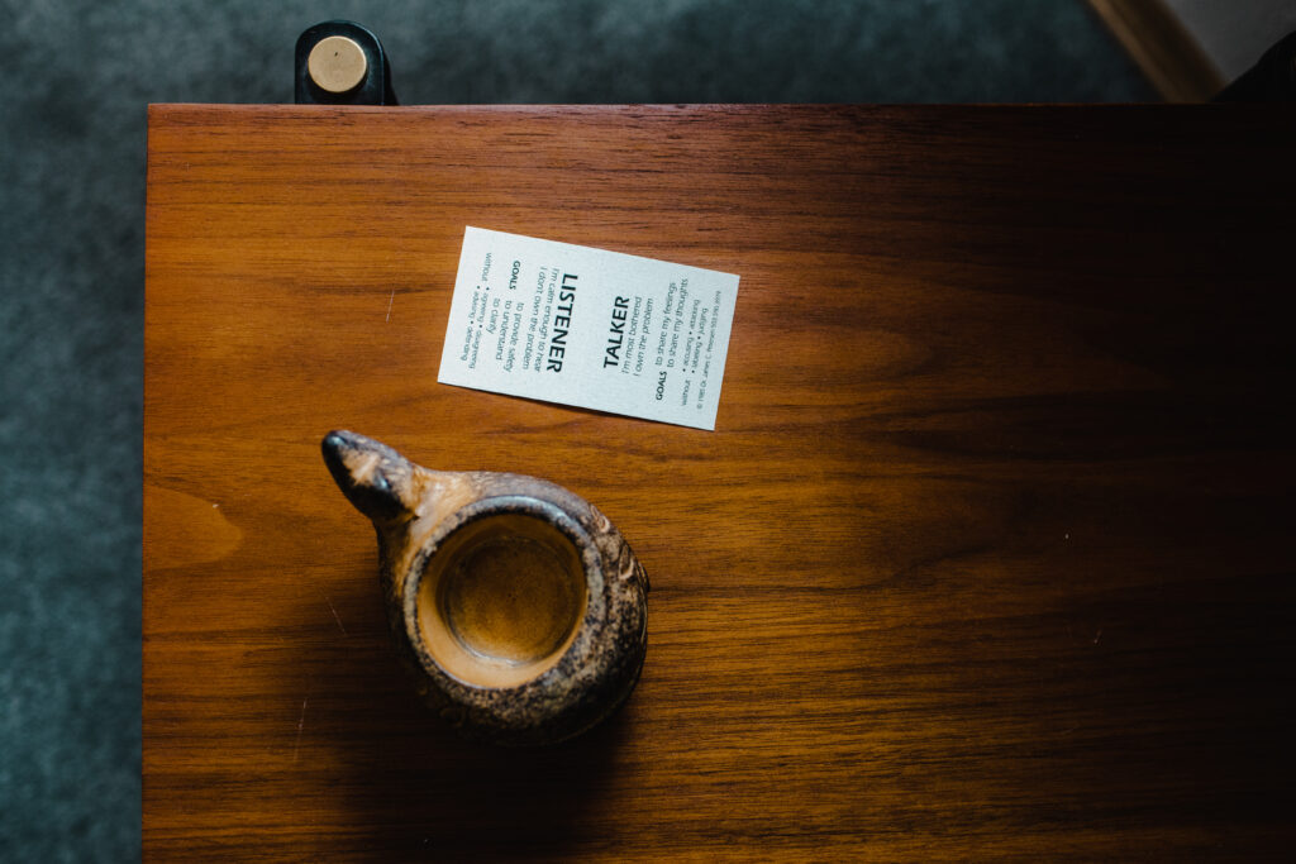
Measured across, the handmade pottery mug near (499, 592) comes to 7.0 cm.
Width-wise, the mug rim near (510, 509) comes in at 5.5 cm.
The longest side of the handmade pottery mug near (499, 592) is approximately 10.9 cm.
From one end to the other, the white card near (590, 328) is roughly 9.4 cm.
Depth comparison of the mug rim near (510, 509) and the white card near (590, 328): the farther is the white card.
